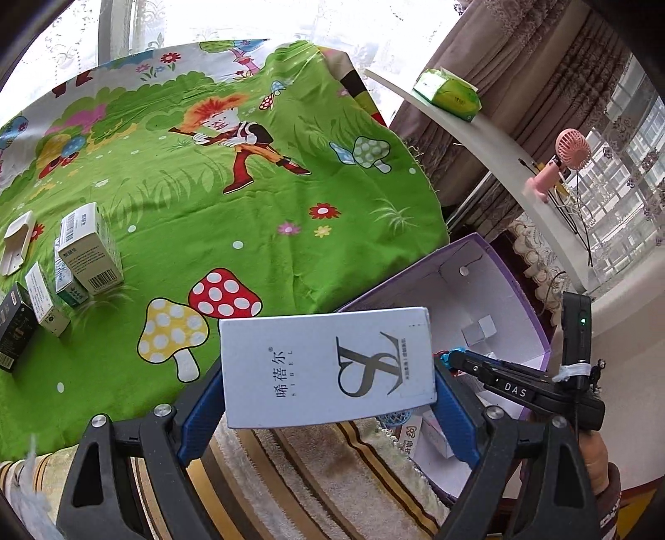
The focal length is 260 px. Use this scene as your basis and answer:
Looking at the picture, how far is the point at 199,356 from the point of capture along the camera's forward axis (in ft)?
0.58

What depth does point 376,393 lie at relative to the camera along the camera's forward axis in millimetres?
89

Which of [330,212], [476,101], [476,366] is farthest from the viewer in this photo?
[476,101]

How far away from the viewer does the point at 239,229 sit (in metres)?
0.24

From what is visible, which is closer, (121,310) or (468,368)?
(121,310)

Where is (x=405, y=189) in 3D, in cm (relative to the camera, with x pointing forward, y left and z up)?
(33.4, -10.9, 13.9)

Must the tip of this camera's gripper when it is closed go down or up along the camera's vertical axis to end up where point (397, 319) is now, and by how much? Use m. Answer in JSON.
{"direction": "up", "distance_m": 0.022}

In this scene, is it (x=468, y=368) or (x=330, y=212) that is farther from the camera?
(x=330, y=212)

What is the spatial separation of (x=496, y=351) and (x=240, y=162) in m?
0.51

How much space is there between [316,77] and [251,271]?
0.34 metres

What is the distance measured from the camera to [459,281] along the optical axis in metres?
0.41

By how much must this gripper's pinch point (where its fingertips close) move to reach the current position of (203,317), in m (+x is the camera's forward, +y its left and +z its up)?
(0.062, 0.102, 0.010)

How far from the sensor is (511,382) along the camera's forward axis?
0.15 metres

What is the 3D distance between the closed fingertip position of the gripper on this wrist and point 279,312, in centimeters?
9.2

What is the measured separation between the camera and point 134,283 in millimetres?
184

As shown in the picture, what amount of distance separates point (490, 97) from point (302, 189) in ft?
3.42

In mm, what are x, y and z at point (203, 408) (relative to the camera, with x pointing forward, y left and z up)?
(76, 44, -43)

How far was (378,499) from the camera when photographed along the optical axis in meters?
0.10

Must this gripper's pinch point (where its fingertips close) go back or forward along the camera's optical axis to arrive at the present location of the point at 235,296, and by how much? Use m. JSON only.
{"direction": "forward", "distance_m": 0.078}

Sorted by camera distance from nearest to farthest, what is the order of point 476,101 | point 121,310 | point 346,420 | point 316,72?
1. point 346,420
2. point 121,310
3. point 316,72
4. point 476,101

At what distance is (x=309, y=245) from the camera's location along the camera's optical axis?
0.25 m

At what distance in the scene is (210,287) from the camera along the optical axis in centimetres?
20.6

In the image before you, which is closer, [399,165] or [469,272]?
[399,165]

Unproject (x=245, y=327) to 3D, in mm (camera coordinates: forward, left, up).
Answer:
(89, 30, -15)

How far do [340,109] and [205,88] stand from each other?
26.8 centimetres

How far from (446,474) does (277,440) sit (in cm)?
27.1
